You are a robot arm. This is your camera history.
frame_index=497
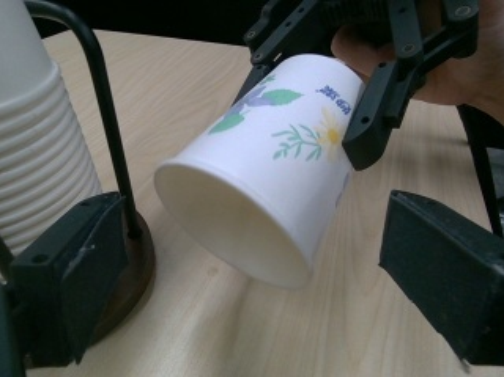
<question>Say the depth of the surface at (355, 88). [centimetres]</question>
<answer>14.2 centimetres</answer>
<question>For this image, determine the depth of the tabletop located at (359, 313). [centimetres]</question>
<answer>17.9 centimetres</answer>
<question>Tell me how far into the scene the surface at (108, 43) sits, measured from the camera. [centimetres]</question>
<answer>51.5 centimetres</answer>
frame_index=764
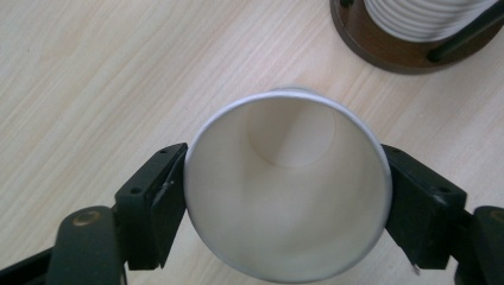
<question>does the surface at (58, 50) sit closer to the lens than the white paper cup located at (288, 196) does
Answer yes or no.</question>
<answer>no</answer>
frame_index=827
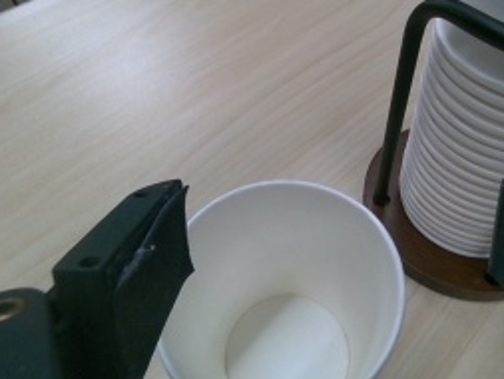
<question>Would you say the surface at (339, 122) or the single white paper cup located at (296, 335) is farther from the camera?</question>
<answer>the surface at (339, 122)</answer>
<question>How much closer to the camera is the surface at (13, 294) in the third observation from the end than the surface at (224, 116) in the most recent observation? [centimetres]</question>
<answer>21.3 centimetres</answer>
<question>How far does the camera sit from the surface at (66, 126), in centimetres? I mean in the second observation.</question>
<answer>18.0 centimetres</answer>
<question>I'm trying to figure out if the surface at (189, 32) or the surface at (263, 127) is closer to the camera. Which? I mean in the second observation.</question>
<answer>the surface at (263, 127)</answer>
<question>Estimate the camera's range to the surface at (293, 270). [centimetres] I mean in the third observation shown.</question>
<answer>18.7 centimetres</answer>
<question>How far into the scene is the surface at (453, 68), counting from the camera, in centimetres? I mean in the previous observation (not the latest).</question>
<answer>16.6 centimetres</answer>
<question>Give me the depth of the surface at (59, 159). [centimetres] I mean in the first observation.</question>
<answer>12.4 centimetres</answer>
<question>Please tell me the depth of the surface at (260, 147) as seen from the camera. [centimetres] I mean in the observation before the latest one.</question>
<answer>14.2 centimetres</answer>
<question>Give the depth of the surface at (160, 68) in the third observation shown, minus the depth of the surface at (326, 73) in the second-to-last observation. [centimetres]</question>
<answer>13.4 centimetres</answer>
